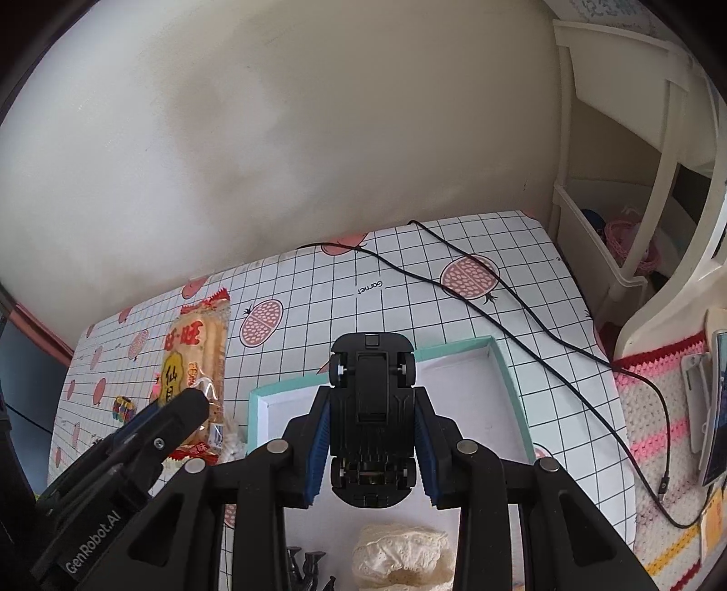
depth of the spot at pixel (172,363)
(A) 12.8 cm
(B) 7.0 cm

A

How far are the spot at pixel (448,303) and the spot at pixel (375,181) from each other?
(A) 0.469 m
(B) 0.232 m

B

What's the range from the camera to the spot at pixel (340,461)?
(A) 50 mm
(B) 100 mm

B

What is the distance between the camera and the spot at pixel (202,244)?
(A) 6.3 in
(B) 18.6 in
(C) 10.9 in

B

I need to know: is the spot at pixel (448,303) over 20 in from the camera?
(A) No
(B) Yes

A

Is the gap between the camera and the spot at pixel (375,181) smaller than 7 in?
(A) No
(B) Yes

A

